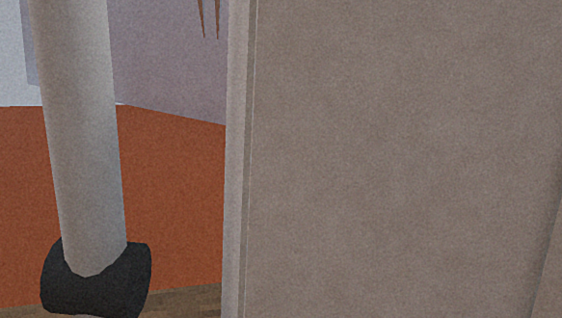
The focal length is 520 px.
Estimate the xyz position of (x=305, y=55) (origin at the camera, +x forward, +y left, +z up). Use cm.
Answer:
(24.9, -1.2, 5.0)

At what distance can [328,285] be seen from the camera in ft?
0.977

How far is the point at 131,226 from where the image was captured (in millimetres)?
2659

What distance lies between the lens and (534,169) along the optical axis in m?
0.287

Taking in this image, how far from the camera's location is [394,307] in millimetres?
309

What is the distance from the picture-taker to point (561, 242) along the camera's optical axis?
299 mm

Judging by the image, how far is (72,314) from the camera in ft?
1.656

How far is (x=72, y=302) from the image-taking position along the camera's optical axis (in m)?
0.485

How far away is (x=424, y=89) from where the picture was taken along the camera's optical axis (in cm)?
26.3

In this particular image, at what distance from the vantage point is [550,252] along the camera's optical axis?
0.992 feet
